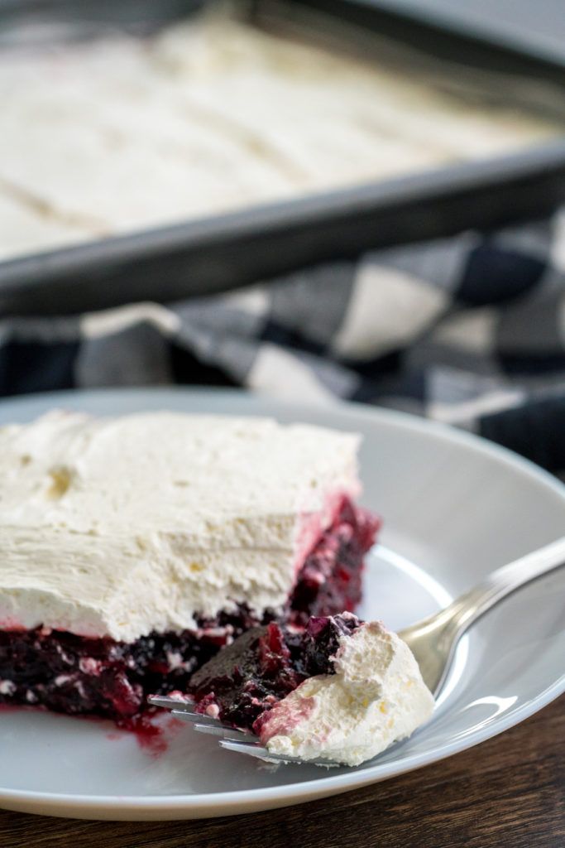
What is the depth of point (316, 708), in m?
0.485
